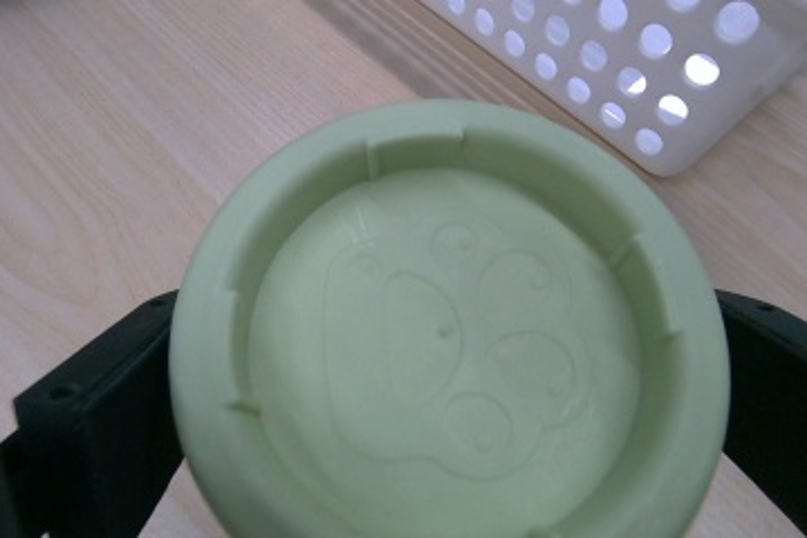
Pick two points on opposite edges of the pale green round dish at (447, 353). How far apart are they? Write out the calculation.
Real size ≈ 7.5 cm
Opposite edges: (175, 319), (718, 319)
Apparent size = 718 - 175 = 543 px
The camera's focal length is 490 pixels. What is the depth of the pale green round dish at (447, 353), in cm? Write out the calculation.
Depth = focal length * real size / apparent size = 490 * 7.5 / 543 = 6.8 cm
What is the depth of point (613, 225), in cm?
7.3
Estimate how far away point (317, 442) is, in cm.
6.6
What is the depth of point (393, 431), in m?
0.067
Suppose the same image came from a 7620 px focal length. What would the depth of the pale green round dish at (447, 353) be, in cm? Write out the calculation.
Depth = focal length * real size / apparent size = 7620 * 7.5 / 543 = 105.2 cm
